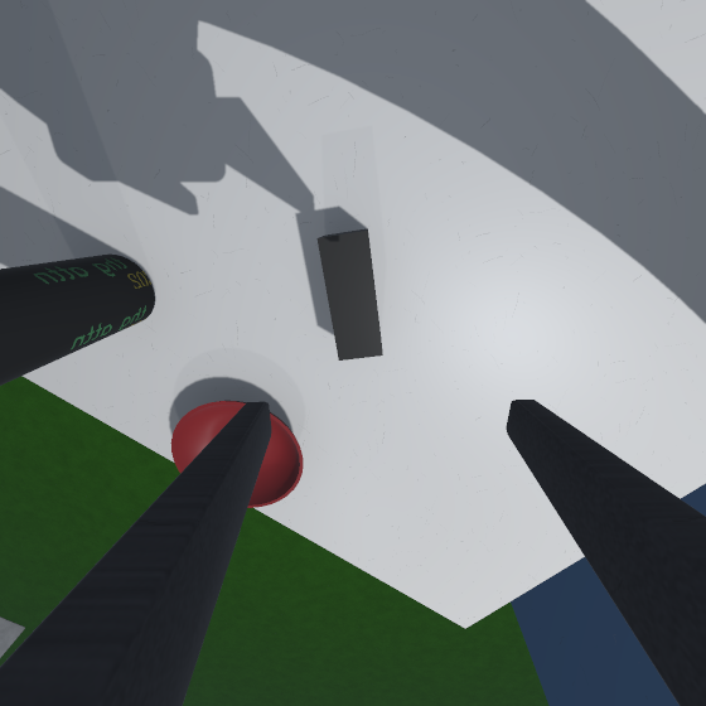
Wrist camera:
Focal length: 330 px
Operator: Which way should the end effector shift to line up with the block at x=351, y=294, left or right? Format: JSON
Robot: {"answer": "left"}
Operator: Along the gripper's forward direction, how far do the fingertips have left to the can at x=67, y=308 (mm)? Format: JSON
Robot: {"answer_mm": 93}
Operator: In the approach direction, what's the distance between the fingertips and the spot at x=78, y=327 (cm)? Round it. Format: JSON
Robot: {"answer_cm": 10}
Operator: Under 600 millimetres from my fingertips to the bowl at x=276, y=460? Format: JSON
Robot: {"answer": true}
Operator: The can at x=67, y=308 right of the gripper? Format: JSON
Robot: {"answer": false}
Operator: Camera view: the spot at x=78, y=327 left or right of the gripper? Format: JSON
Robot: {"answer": "left"}
